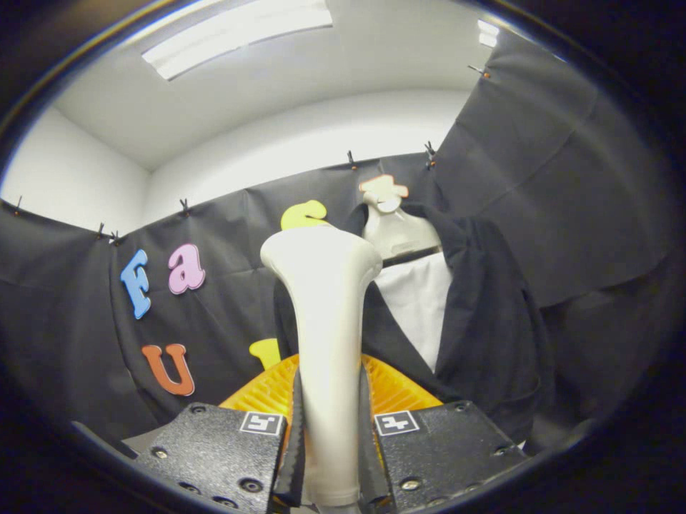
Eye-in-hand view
Q: Quick one: the white garment steamer @ (326, 321) or the dark jacket @ (486, 321), which is farther out from the camera?
A: the dark jacket
B: the white garment steamer
A: A
Q: Less than 60 cm from the camera: is that where the spot at (511, 326) is?
A: Yes
B: No
A: A
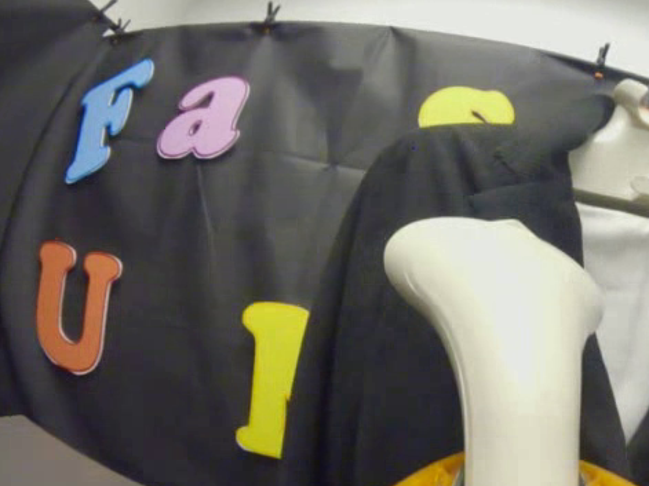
Q: Quick one: the garment steamer @ (507, 424) or the spot at (335, 397), which is farther out from the camera?
A: the spot at (335, 397)
B: the garment steamer @ (507, 424)
A: A
Q: Less than 100 cm from the camera: is that where the spot at (179, 461) is?
A: No
B: Yes
A: B
